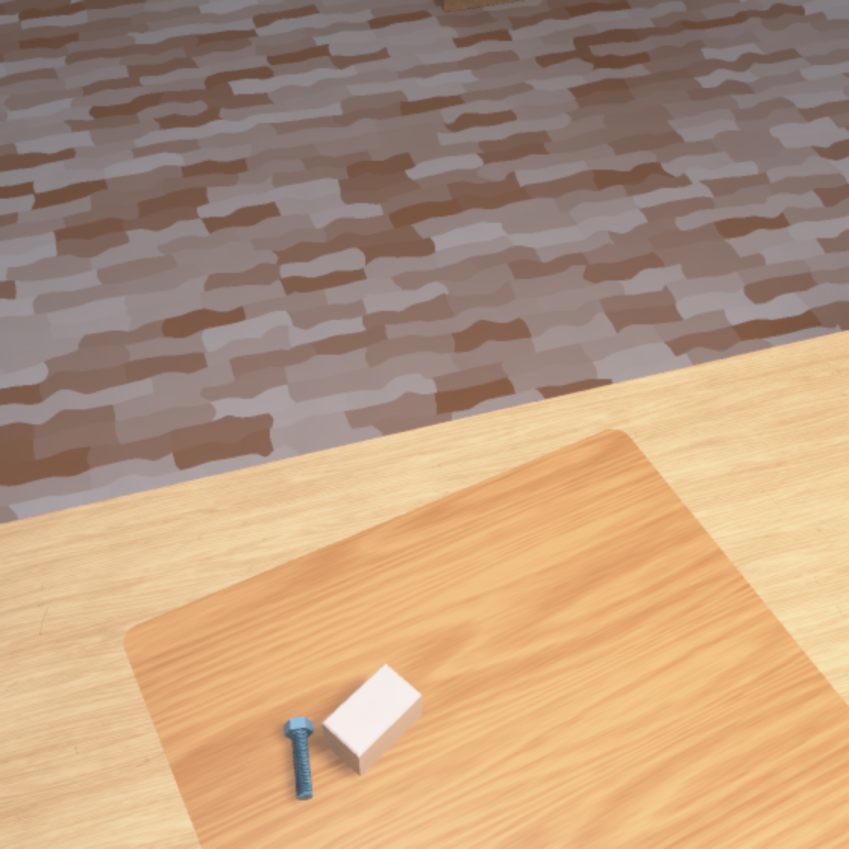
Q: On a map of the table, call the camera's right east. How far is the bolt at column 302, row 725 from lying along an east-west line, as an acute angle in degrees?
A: about 81 degrees
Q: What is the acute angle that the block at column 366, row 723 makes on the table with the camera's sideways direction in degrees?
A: about 47 degrees
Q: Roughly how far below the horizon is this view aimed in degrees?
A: about 50 degrees
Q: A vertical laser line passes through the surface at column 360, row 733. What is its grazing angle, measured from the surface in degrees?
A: about 90 degrees
